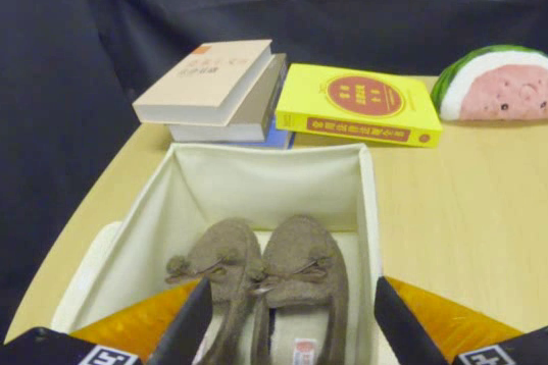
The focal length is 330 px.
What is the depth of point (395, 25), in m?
0.751
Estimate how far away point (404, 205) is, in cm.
40.0
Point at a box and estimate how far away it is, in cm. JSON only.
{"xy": [214, 181], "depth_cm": 31.3}
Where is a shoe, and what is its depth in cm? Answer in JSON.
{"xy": [300, 275], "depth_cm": 26.9}
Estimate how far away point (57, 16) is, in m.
0.637
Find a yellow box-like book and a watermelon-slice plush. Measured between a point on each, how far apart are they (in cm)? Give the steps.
Yellow box-like book: at (341, 102), depth ≈ 51.8 cm
Watermelon-slice plush: at (504, 85), depth ≈ 48.1 cm
Gap in the image plane ≈ 28.7 cm
Depth gap = 51.8 - 48.1 = 3.7 cm
Total distance = √(gap in the image plane² + depth gap²) = √(28.7² + 3.7²) = 28.9 cm
